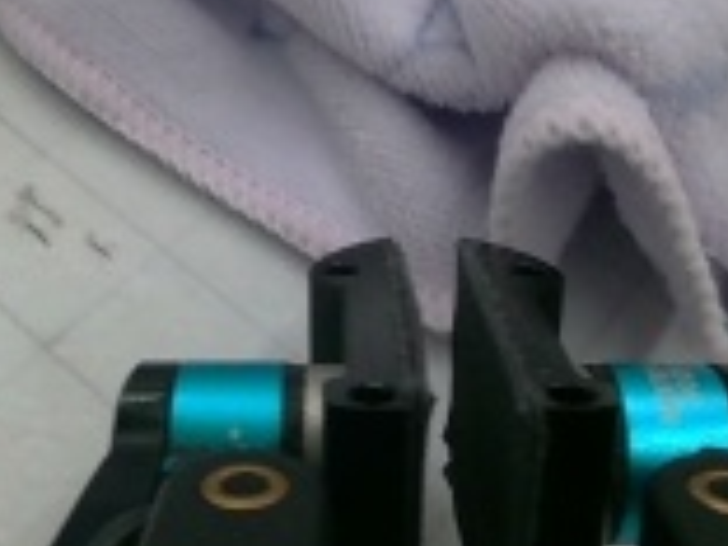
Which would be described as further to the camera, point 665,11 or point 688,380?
point 665,11

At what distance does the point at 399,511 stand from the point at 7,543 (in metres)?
0.05

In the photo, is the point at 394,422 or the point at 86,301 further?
the point at 86,301

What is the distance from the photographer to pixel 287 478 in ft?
0.23

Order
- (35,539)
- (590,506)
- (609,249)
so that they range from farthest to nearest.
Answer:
(609,249) > (35,539) > (590,506)

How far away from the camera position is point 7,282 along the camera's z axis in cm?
12.4

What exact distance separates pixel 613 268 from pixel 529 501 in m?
0.06

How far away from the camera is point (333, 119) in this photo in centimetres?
12.8

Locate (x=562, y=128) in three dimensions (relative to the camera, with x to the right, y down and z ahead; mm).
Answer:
(20, -15, 105)

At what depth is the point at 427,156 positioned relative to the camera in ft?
0.40

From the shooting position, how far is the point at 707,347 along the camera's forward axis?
0.12 metres

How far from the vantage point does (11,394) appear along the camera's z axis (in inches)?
4.53

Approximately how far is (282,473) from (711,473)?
30mm

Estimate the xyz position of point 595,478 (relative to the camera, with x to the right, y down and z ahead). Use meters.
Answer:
(0.017, 0.015, 0.075)

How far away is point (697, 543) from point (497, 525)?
1.9cm

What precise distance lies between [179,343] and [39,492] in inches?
0.93

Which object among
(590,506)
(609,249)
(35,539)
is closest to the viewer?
(590,506)

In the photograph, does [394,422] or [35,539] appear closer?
[394,422]

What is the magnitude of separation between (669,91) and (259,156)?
0.161 feet

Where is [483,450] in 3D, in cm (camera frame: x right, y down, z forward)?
(1.0, 1.5, 8.6)

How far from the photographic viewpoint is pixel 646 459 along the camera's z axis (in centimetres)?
7.8

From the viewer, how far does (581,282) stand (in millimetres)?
125

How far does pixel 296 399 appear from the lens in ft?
0.27
